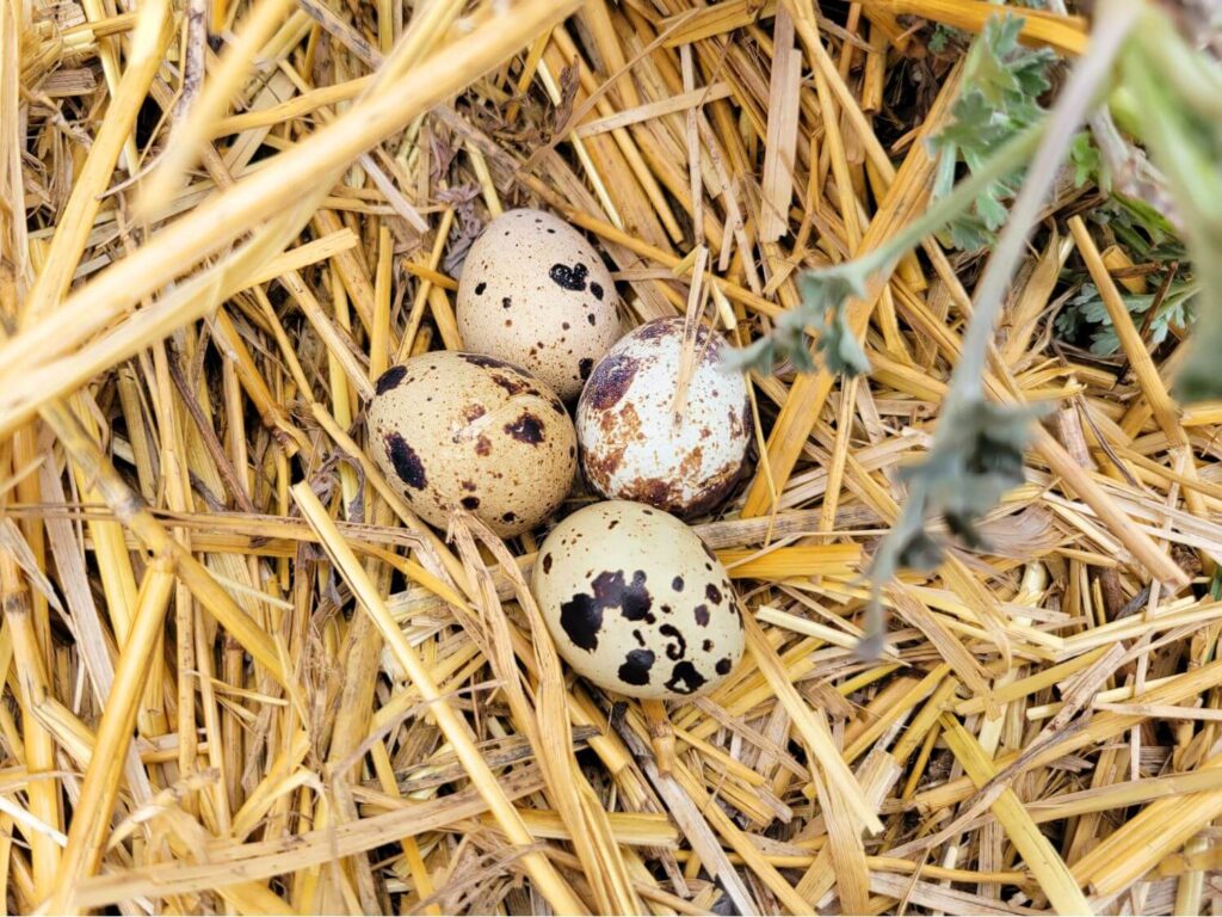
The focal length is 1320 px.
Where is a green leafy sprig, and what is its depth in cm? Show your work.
Pixel: (989, 125)
Edge pixels: (963, 248), (1014, 18)
Apparent size = sqrt((1014 - 963)^2 + (248 - 18)^2) = 236 px
Physical size: about 3.2 cm
Distance from the camera = focal length * physical size / apparent size = 1320 * 3.2 / 236 = 17.9 cm
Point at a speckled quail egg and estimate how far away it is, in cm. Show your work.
Pixel: (639, 601)
Edge pixels: (553, 529), (728, 674)
Apparent size = sqrt((728 - 553)^2 + (674 - 529)^2) = 227 px
Physical size: about 3.5 cm
Distance from the camera = focal length * physical size / apparent size = 1320 * 3.5 / 227 = 20.4 cm
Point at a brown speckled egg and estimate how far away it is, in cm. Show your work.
Pixel: (471, 439)
Edge pixels: (374, 395), (569, 482)
Apparent size = sqrt((569 - 374)^2 + (482 - 395)^2) = 214 px
Physical size: about 3.5 cm
Distance from the camera = focal length * physical size / apparent size = 1320 * 3.5 / 214 = 21.6 cm
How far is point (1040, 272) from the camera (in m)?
0.224
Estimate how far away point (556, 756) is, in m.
0.197
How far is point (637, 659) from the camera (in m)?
0.203
